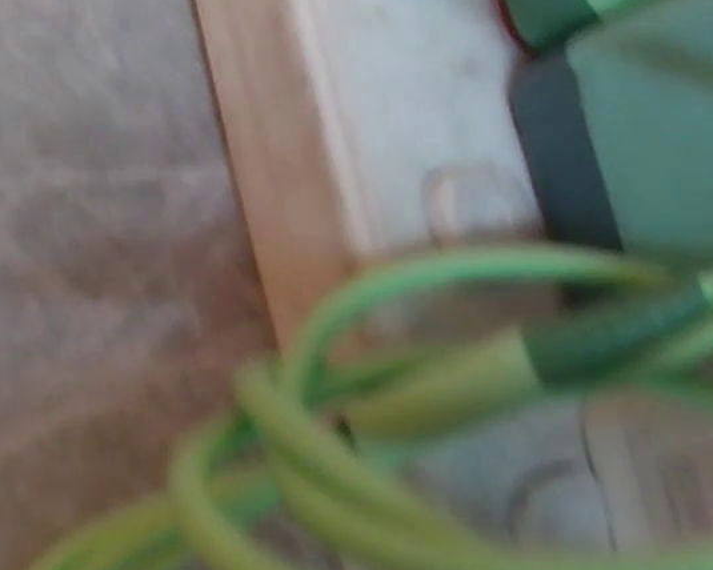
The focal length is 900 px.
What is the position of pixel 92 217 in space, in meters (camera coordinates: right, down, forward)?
(-0.036, -0.010, 0.117)

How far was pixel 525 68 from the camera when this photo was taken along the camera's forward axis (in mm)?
118

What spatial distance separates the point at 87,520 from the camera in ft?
0.354

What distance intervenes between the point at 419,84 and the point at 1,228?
5.7 cm

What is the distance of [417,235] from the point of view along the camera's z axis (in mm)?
108

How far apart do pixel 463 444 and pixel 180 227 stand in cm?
5.0

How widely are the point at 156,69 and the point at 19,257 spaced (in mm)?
35

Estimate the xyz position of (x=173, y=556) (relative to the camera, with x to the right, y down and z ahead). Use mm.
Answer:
(-23, 32, 103)

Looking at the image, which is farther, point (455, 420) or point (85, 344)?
point (85, 344)

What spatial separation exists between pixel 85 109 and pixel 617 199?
0.072 m

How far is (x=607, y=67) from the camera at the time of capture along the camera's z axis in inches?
4.15

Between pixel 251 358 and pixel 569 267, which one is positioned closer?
pixel 569 267

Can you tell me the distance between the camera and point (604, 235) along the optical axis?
0.362 feet

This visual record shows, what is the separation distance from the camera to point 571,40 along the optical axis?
0.113 metres

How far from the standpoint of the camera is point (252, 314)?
0.417 ft

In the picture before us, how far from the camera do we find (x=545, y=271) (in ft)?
0.337

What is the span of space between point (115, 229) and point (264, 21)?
3.4 centimetres

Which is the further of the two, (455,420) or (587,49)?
(587,49)

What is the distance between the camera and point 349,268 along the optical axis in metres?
0.108

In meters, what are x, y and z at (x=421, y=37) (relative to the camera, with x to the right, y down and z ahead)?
(0.008, -0.032, 0.113)

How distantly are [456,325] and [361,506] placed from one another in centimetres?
3.8
